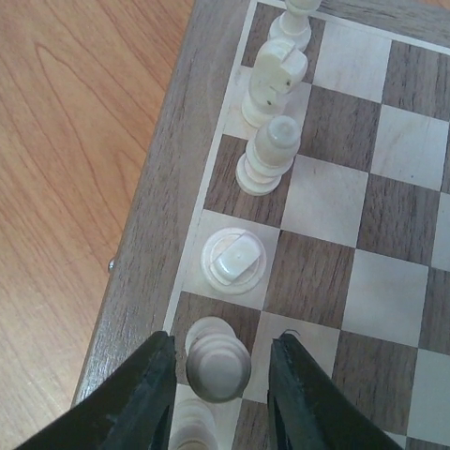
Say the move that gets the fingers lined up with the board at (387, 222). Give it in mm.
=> 61 to the right; 11 up
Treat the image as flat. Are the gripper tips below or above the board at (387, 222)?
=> below
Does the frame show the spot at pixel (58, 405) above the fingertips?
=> no
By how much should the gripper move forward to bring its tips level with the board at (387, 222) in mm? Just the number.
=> 57
